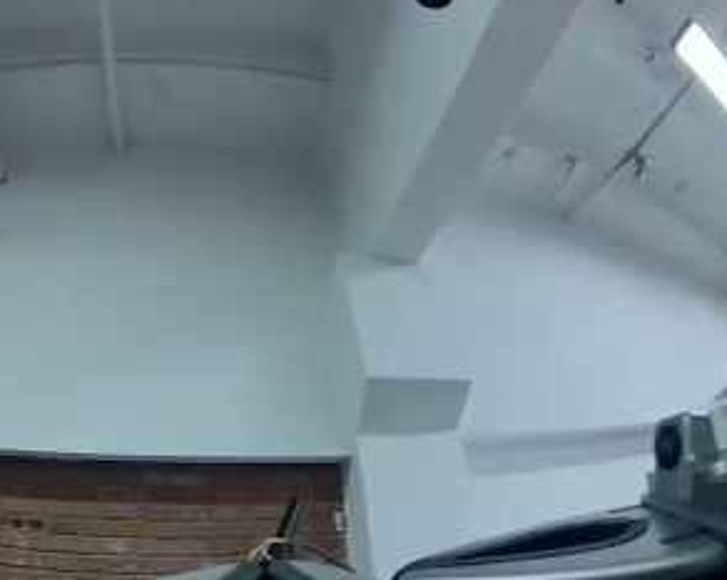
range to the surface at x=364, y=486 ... 1.1m.
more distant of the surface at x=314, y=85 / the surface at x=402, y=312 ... The surface at x=314, y=85.
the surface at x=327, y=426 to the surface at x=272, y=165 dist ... 1.5m.
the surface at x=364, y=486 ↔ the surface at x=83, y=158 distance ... 2.1m.
